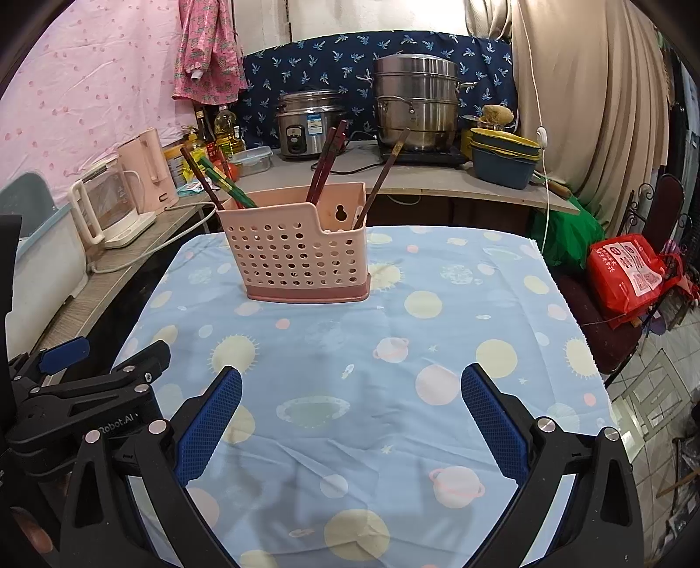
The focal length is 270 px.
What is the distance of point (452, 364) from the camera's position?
0.911ft

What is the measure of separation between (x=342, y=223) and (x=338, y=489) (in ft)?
1.025

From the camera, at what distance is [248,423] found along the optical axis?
9.53 inches

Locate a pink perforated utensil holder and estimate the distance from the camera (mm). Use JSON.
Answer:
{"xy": [298, 258], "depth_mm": 329}

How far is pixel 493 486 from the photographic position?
0.171m

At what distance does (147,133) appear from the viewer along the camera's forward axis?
0.432 m

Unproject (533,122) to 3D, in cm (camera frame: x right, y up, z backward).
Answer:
(70.9, 67.1, -72.4)

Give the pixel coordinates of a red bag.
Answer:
[630,271]

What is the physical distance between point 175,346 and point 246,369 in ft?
0.437

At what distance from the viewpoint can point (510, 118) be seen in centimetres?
67.1

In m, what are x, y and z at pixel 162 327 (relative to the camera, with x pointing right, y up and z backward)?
(-0.302, -0.053, -0.354)

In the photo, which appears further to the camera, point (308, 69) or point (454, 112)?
point (308, 69)

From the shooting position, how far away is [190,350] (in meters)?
0.317

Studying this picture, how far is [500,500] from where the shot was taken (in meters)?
0.159

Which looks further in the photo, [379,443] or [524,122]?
[524,122]

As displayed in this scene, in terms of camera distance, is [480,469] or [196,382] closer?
[480,469]

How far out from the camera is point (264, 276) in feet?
1.177

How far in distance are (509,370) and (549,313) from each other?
0.133 meters

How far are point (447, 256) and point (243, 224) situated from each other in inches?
12.57
